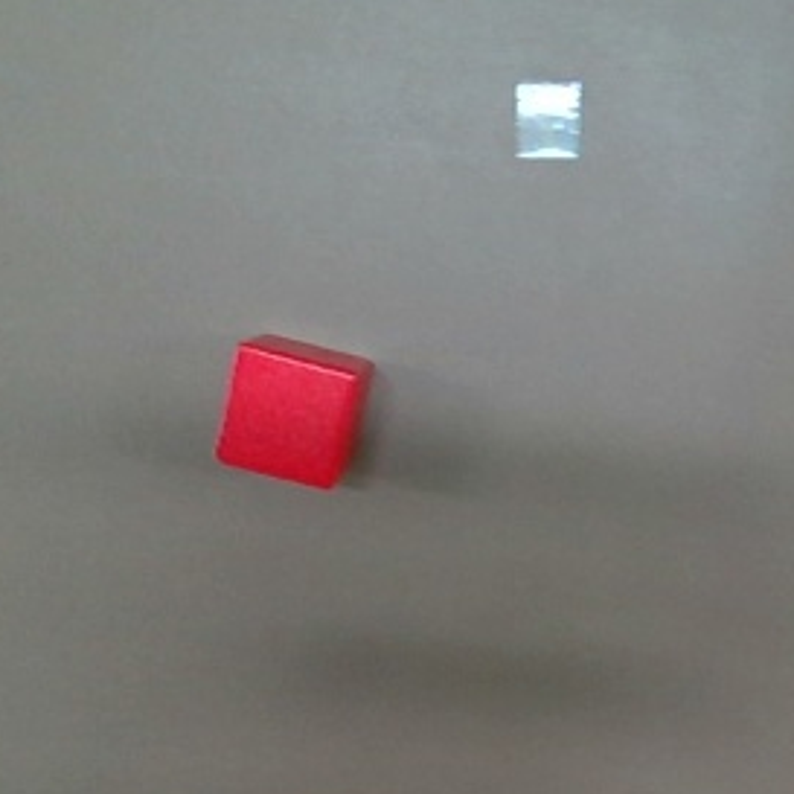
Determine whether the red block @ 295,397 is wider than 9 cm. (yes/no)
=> No.
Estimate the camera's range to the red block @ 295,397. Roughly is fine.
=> Close to 45 cm.
